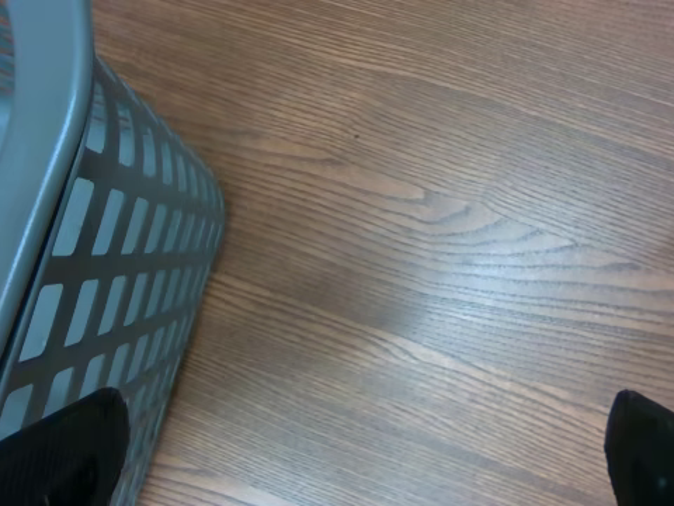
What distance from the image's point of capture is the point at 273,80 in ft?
1.30

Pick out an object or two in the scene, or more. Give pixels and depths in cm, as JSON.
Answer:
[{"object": "grey slotted basket", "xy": [38, 211], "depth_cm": 13.6}]

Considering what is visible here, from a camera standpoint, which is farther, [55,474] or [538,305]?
[538,305]

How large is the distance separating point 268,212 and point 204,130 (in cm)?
9.2

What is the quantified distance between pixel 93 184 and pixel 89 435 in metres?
0.11

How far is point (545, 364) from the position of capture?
0.37 metres

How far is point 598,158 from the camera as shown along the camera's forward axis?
0.37 metres

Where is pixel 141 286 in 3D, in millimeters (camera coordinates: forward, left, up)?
(237, 99, -17)

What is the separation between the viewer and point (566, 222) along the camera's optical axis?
0.37 meters

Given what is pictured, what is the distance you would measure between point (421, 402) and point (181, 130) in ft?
1.02

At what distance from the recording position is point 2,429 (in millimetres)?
160

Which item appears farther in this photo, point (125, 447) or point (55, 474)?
point (125, 447)

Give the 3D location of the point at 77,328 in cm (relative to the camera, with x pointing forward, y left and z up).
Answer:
(18.7, 10.4, -3.0)

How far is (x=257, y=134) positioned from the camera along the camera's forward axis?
397mm

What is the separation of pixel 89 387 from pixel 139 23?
336mm

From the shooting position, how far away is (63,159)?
0.14 meters

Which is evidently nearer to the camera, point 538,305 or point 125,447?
point 125,447

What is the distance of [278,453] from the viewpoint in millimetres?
387
